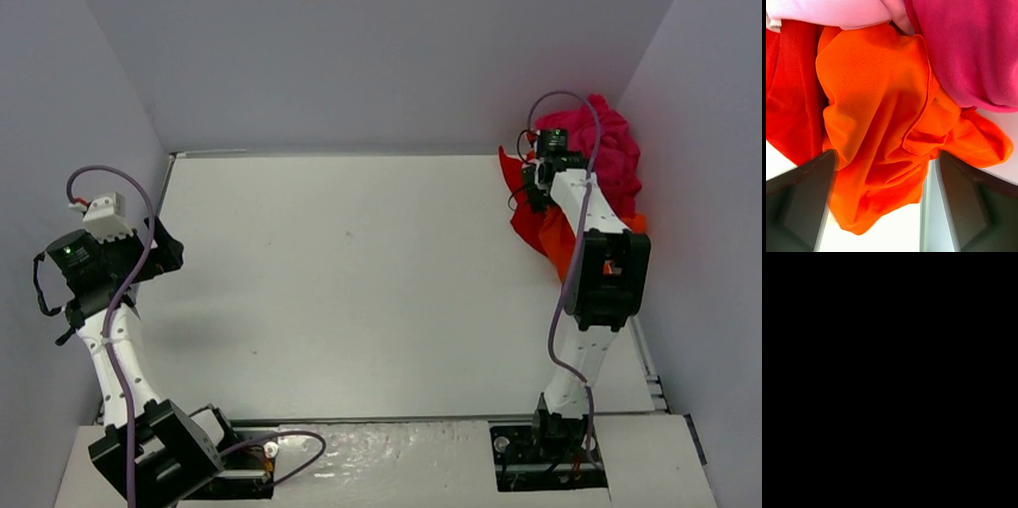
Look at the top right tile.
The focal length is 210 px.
[request] I need the approach-axis distance from the fingertips to the magenta shirt @ [992, 47].
[A] 9.2 cm [B] 5.3 cm [C] 1.8 cm [D] 3.1 cm
[reply] [C]
[request] Distance the end effector must still advance to draw even with the red shirt @ [777, 89]?
[A] 3.6 cm [B] 1.9 cm [C] 7.0 cm
[reply] [A]
[request] How far apart are the fingertips and the orange-red shirt @ [877, 116]?
[A] 2.8 cm [B] 4.8 cm
[reply] [A]
